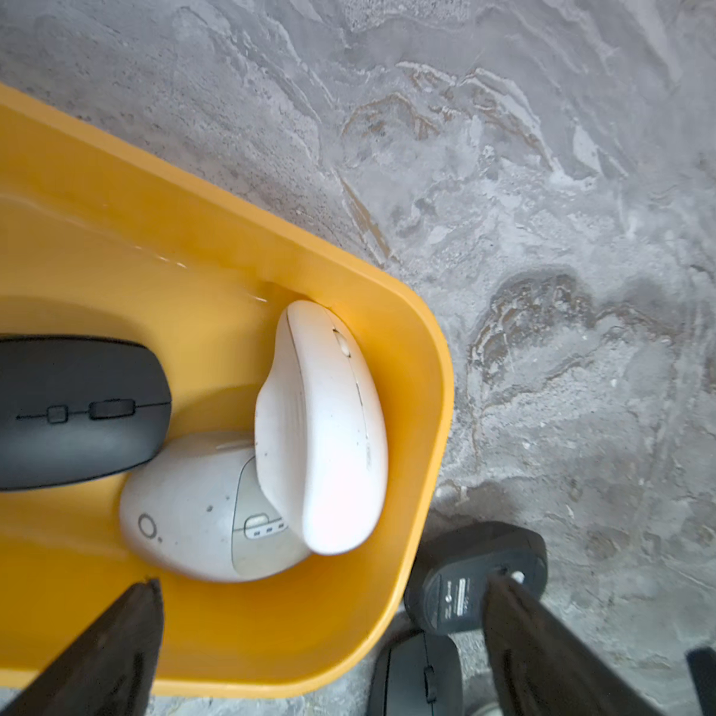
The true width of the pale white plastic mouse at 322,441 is 5.9 cm.
